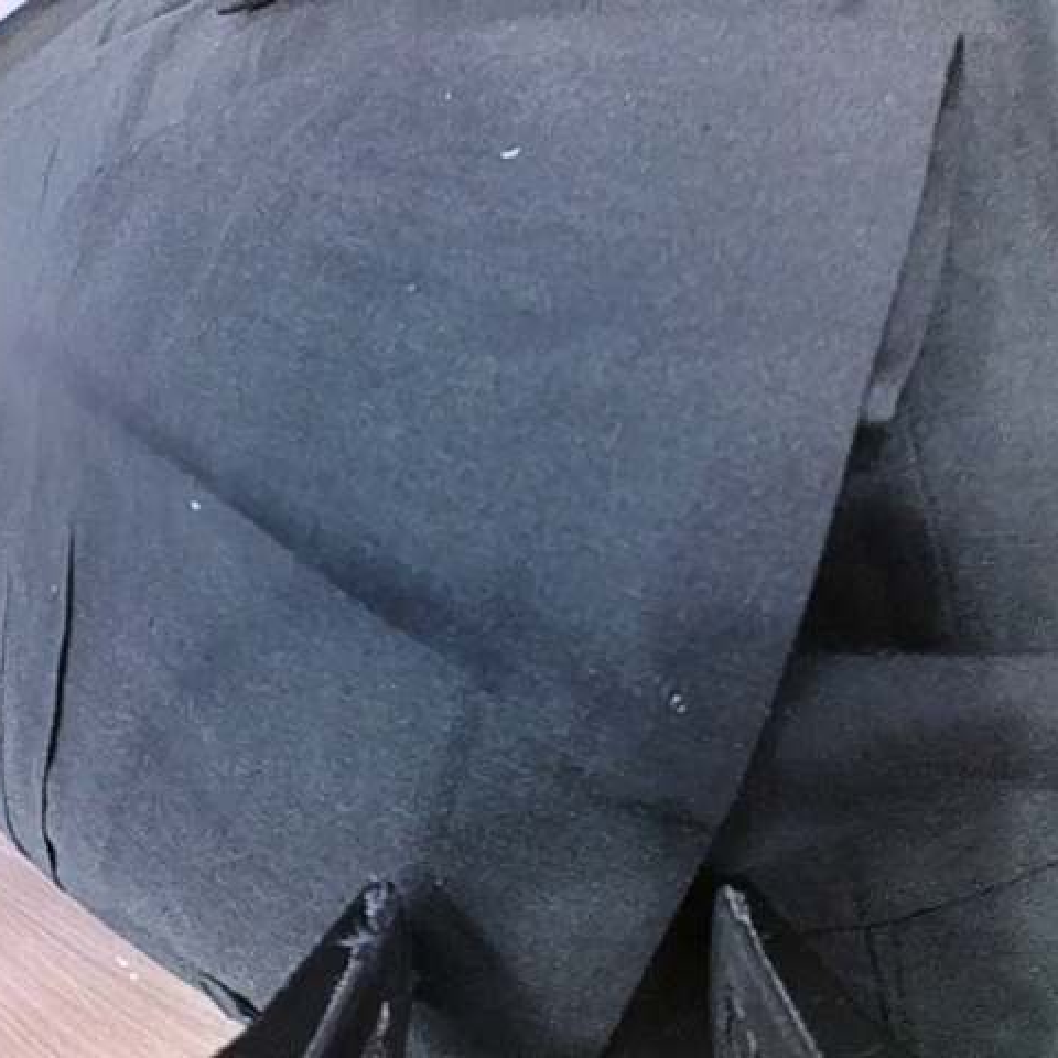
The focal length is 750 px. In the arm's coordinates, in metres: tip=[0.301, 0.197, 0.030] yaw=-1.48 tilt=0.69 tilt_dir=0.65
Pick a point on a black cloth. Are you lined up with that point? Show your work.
Black cloth: at (366, 402)
Going straight down, the gripper lands at: (558, 924)
Offset right in the picture ≈ -0.027 m
Offset up in the picture ≈ 0.075 m
Picture right, in the arm's axes = (cos(yaw), sin(yaw)) = (cos(-1.48), sin(-1.48)) = (0.091, -0.996)
Picture up, in the arm's axes = (-sin(yaw), cos(yaw)) = (0.996, 0.091)
Move = offset right · picture right + offset up · picture up = -0.027 · (0.091, -0.996) + 0.075 · (0.996, 0.091) = (0.072, 0.034) m
Goal = tip + move = (0.301, 0.197) + (0.072, 0.034) = (0.373, 0.231) m
Distance to move = √(0.072² + 0.034²) = 0.080 m
Lined up (within 0.02 m)? 0.080 ≥ 0.02, so no
